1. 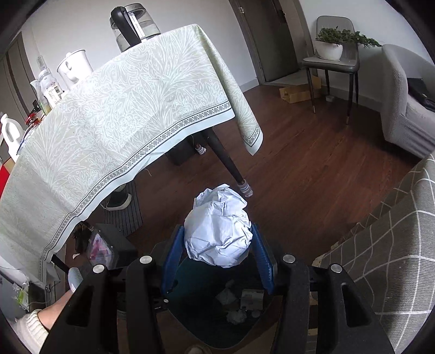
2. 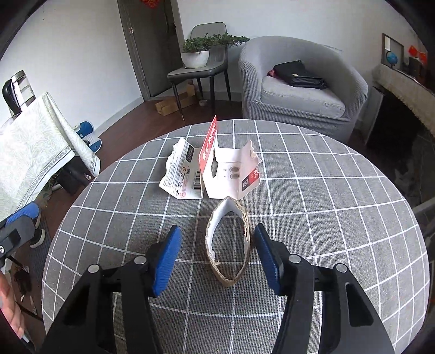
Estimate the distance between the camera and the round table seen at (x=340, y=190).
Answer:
approx. 14.0 cm
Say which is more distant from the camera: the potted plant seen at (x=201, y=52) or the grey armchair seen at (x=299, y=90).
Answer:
the potted plant
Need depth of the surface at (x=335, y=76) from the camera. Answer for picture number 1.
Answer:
approx. 98.4 cm
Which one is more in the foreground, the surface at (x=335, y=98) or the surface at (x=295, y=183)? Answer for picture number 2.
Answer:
the surface at (x=295, y=183)
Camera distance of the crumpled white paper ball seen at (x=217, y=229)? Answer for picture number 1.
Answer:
approx. 10.5 cm
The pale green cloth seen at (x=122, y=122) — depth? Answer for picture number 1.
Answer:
approx. 31.7 cm
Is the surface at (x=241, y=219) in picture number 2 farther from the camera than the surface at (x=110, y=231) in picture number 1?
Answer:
no
